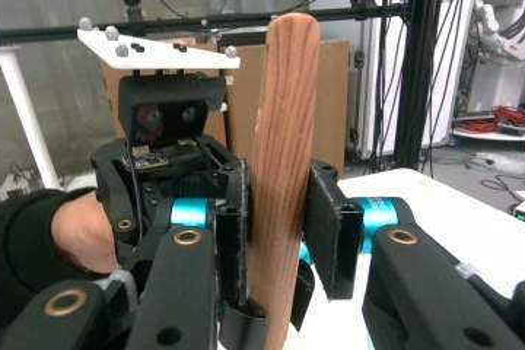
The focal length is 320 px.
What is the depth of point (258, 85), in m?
1.818
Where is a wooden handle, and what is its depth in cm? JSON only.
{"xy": [283, 127], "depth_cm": 8.5}
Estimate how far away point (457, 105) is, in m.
2.634
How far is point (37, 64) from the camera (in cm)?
222.6
